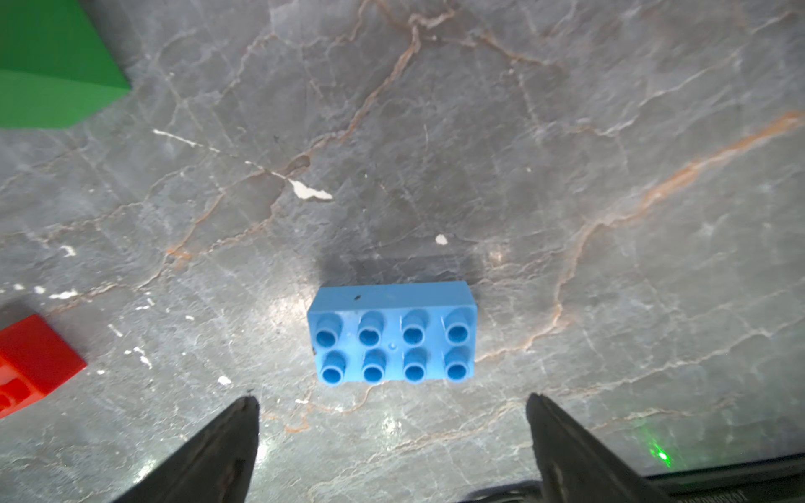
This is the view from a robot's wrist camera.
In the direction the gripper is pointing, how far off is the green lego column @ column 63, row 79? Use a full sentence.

Along the tool axis, the green lego column @ column 63, row 79 sits beyond the tool tip by 2.7cm.

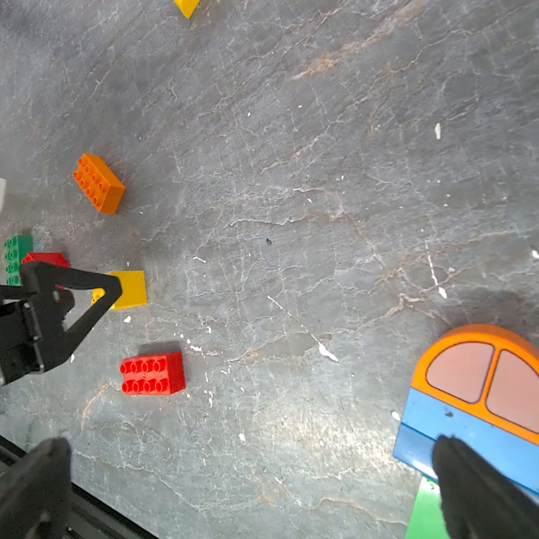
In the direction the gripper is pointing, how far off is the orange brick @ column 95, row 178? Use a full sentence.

Along the tool axis, the orange brick @ column 95, row 178 sits beyond the tool tip by 31.6cm.

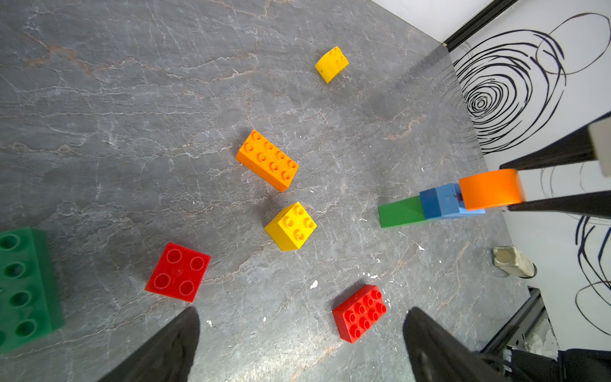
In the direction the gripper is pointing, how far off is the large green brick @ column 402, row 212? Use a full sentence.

Along the tool axis, the large green brick @ column 402, row 212 sits beyond the tool tip by 18.6cm.

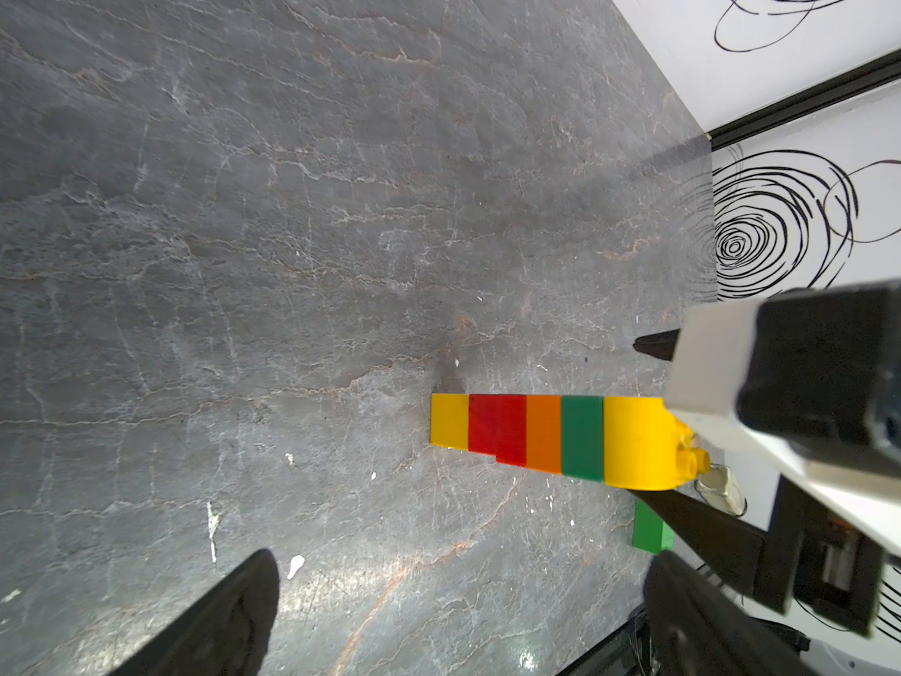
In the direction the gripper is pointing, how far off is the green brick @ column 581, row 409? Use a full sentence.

Along the tool axis, the green brick @ column 581, row 409 sits beyond the tool tip by 6.6cm.

